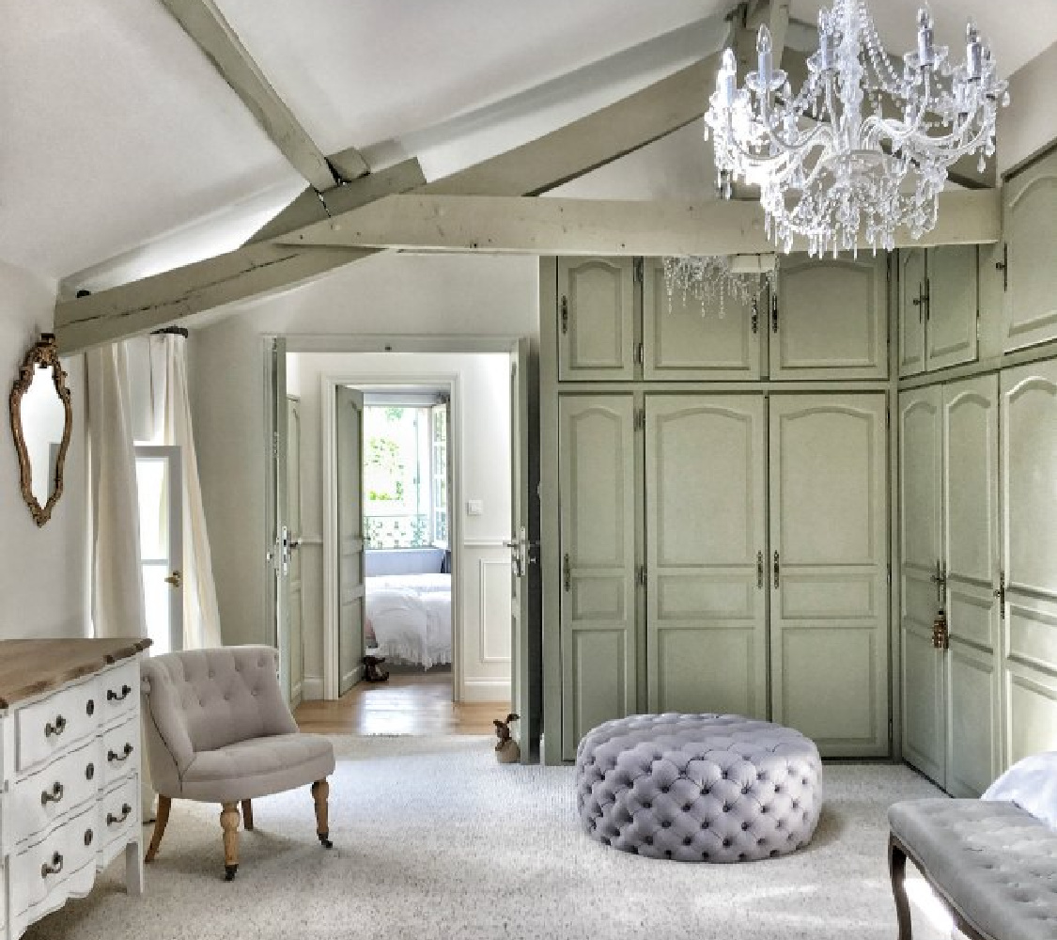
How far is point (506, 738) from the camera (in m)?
5.102
